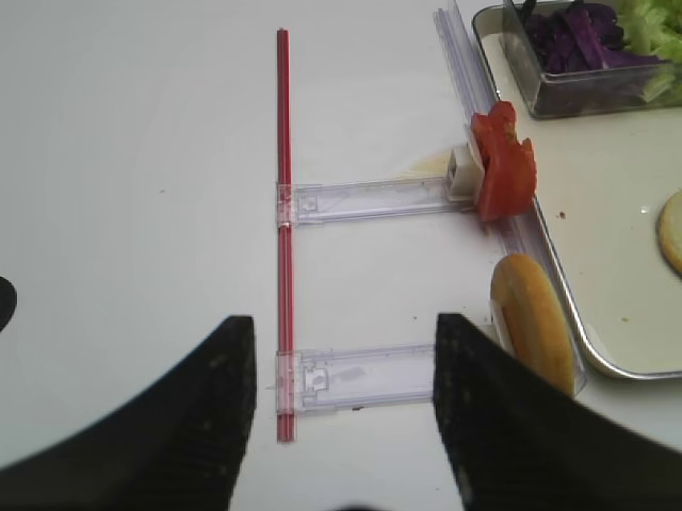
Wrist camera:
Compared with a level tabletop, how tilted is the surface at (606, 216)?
about 0°
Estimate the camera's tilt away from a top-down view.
about 31°
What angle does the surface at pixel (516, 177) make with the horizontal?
about 45°
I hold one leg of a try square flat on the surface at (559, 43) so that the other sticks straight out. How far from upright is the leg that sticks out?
about 16°
